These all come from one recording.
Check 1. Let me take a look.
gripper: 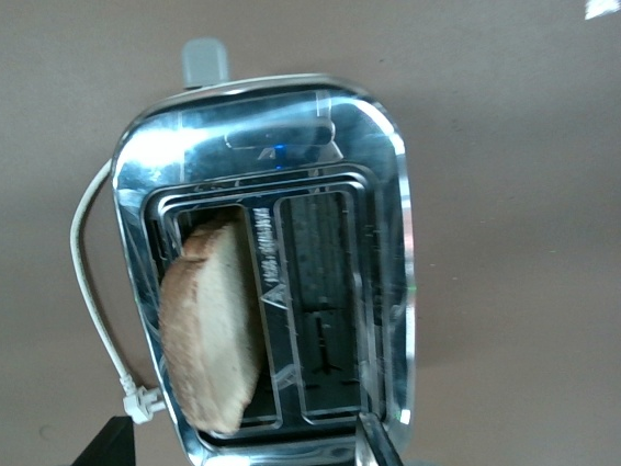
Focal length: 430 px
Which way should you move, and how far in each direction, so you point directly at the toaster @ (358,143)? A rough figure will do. Right 5 cm, up 12 cm
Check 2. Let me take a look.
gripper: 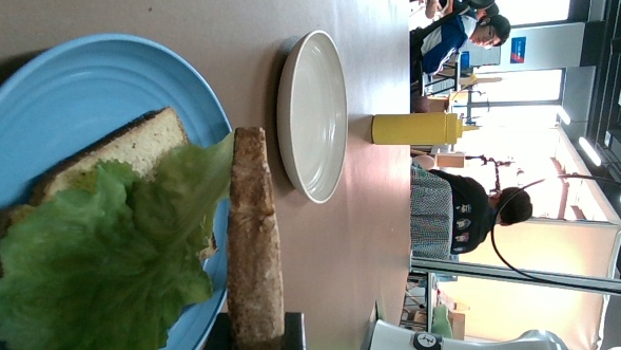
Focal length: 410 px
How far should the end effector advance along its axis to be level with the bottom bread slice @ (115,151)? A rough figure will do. About 6 cm
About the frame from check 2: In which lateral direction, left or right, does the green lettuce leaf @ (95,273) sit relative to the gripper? Left
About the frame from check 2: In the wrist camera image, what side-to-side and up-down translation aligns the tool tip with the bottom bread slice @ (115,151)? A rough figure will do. Left 8 cm, up 7 cm
